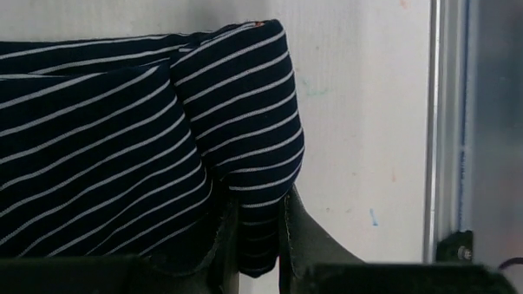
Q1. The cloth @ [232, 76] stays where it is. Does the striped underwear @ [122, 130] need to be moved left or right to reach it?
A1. right

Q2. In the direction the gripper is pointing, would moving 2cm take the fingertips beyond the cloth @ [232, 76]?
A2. yes

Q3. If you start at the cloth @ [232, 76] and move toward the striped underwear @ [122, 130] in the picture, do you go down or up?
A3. down

